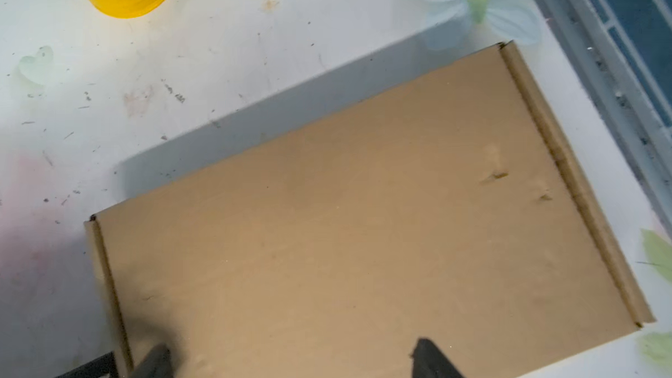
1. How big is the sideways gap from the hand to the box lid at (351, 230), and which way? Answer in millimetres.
Right 39 millimetres.
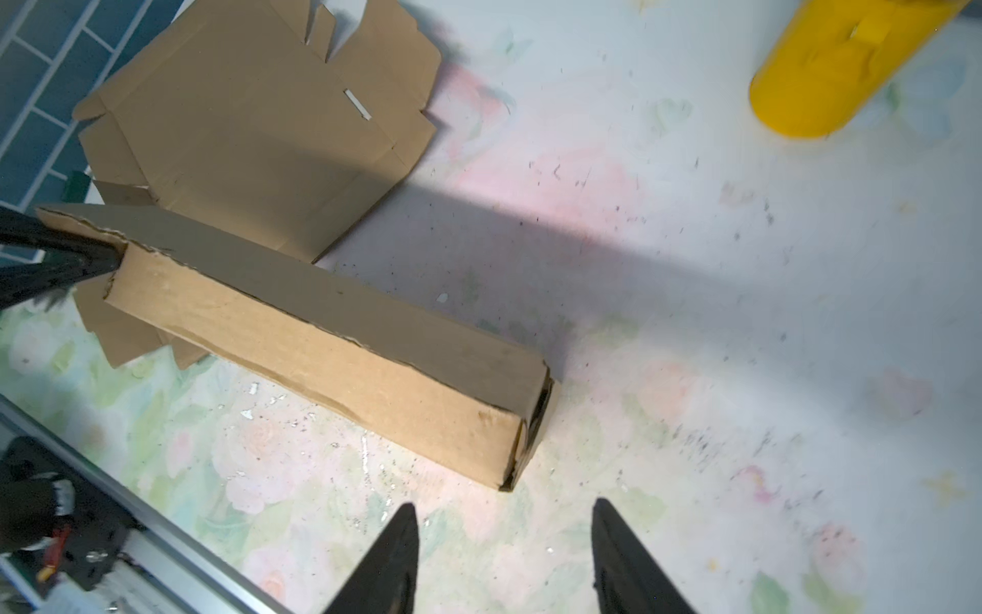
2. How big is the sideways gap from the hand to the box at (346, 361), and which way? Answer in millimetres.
Left 73 millimetres.
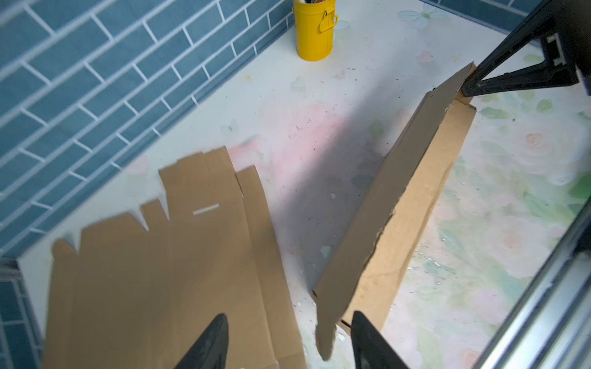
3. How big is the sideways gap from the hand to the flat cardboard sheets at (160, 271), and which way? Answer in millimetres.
Left 241 millimetres.
